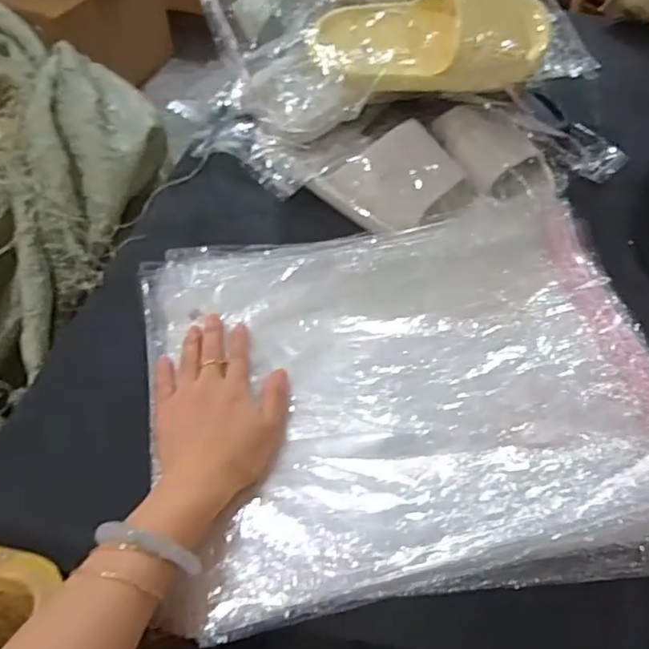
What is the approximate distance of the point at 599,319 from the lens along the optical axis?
48.9 centimetres

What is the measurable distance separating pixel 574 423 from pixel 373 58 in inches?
15.47

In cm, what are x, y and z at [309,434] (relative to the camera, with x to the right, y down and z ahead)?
(-1.0, 8.5, 45.5)

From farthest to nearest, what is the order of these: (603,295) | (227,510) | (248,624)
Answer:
(603,295) > (227,510) > (248,624)

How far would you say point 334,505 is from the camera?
407 mm

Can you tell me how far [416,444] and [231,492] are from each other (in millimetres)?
139

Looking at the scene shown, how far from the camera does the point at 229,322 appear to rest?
52.5cm

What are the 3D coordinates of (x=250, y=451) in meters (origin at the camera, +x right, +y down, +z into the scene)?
(-0.051, 0.092, 0.430)

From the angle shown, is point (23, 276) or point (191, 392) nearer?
point (191, 392)

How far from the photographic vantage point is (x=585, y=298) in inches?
19.96

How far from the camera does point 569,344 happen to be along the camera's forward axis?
1.564 feet

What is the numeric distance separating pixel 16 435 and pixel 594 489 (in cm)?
43.6

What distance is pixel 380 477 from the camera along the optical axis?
1.386 ft

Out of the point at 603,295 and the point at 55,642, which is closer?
the point at 55,642

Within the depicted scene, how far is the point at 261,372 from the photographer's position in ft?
1.601

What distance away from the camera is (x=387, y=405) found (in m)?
0.466

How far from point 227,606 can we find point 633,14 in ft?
3.550

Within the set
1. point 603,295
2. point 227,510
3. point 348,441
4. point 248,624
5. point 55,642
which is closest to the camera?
point 55,642

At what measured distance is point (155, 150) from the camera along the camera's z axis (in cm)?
70.8

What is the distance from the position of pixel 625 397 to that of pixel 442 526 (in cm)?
18.2

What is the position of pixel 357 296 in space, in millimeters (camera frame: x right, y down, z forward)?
(32, -24, 531)

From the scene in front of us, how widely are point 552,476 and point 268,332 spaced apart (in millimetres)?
261

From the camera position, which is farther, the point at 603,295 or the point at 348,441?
the point at 603,295
